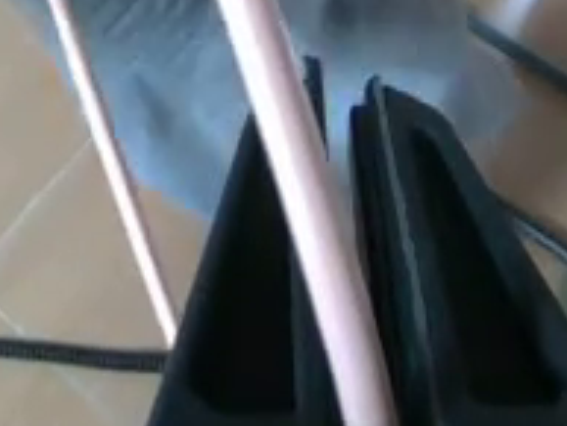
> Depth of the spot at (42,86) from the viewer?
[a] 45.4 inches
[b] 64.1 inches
[a]
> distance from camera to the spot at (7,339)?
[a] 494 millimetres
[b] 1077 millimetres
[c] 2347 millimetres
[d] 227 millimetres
[b]
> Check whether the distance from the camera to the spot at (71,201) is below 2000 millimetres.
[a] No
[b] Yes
[b]
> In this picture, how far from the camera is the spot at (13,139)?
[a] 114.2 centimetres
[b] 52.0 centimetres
[a]
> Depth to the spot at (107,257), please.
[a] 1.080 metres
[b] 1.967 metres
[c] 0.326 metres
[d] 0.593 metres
[a]
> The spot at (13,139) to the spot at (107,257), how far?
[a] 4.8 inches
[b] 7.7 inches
[b]
